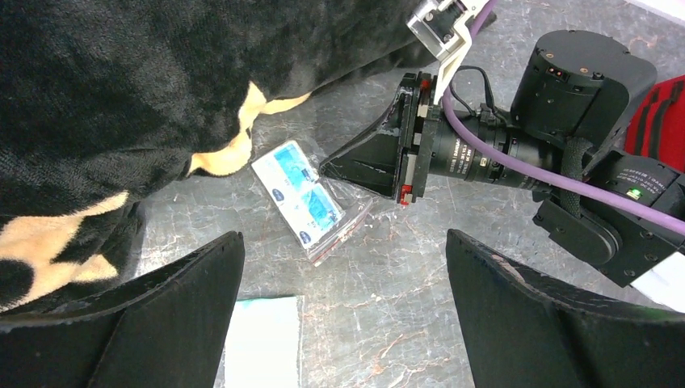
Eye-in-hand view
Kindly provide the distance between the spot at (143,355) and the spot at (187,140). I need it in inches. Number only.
7.0
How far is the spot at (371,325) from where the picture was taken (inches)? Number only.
14.7
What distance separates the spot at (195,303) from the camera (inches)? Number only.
4.0
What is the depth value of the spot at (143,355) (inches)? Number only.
3.0
